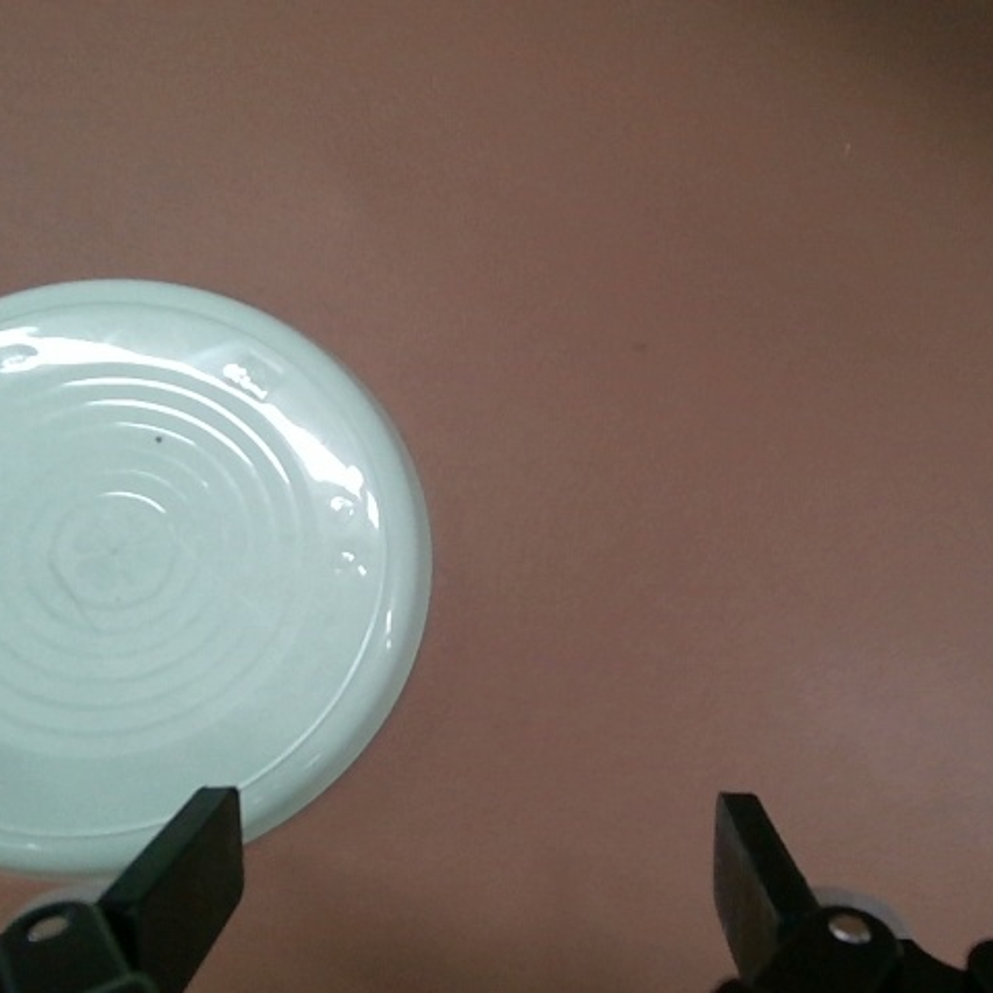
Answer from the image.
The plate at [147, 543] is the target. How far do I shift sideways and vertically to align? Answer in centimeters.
10.0 cm left; 4.5 cm up.
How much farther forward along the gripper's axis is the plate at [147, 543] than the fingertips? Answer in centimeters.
Around 7.0 cm.
